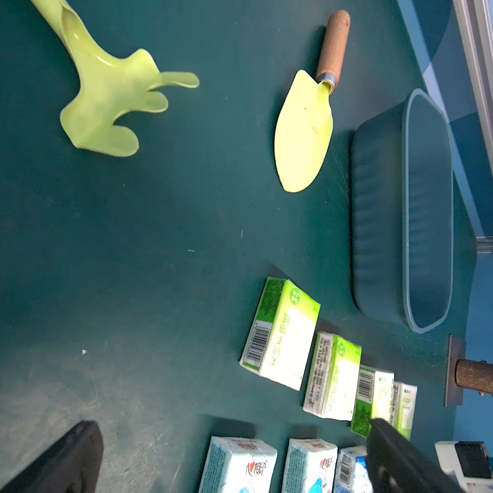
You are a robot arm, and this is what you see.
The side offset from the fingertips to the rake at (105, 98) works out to three inches to the left.
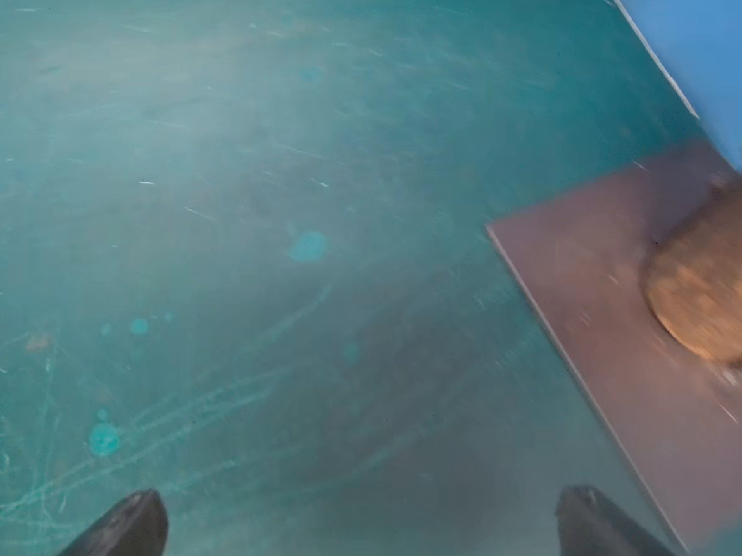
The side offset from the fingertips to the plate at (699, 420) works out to six inches to the right.
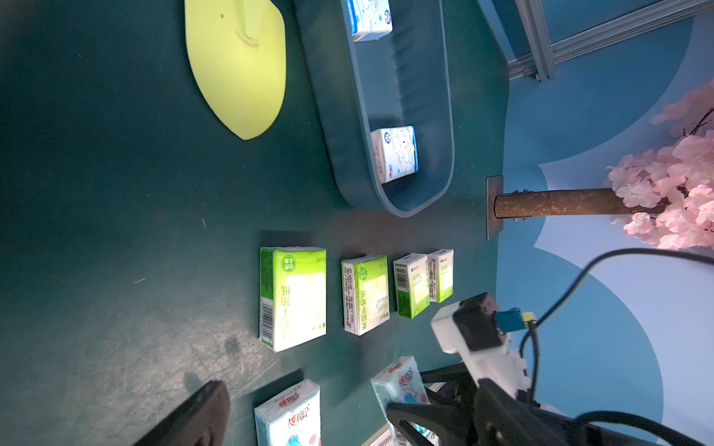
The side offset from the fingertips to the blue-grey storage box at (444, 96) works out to four inches to the right.
